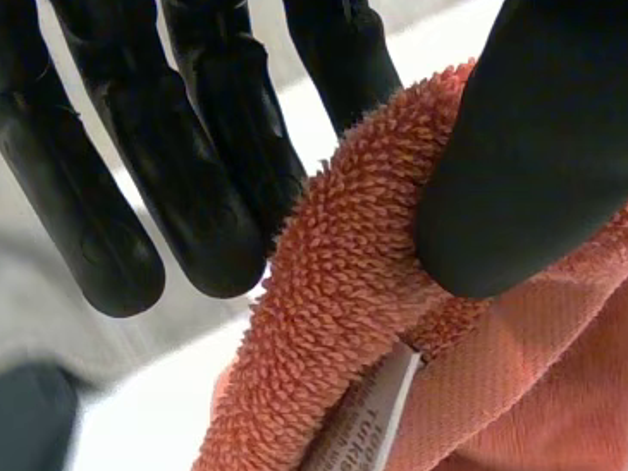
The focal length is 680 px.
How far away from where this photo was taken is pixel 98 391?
1.370 feet

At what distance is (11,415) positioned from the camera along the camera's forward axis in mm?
345

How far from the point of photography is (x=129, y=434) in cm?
38.3

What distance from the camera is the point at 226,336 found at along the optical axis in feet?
1.474

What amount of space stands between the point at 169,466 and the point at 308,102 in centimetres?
51.9

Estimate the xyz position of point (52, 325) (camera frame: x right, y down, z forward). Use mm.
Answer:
(-164, 57, 416)

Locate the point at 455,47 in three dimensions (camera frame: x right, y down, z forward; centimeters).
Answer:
(17.3, -22.9, 85.6)

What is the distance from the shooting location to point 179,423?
38.7 centimetres

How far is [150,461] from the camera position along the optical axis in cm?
36.5

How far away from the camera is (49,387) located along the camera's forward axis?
369mm

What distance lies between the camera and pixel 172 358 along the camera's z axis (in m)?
0.437

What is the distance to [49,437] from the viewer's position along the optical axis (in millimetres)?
356

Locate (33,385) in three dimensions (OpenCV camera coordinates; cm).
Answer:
(-15.4, 8.3, 36.2)
